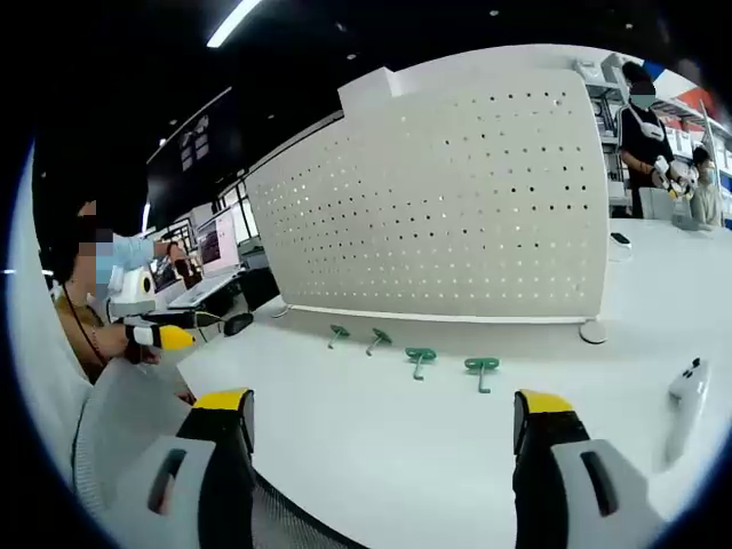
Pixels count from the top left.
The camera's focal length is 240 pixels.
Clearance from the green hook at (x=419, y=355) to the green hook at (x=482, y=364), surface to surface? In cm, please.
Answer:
4.9 cm
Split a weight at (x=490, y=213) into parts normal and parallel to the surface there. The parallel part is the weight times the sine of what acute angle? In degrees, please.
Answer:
90 deg
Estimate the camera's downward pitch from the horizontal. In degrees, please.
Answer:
18 deg
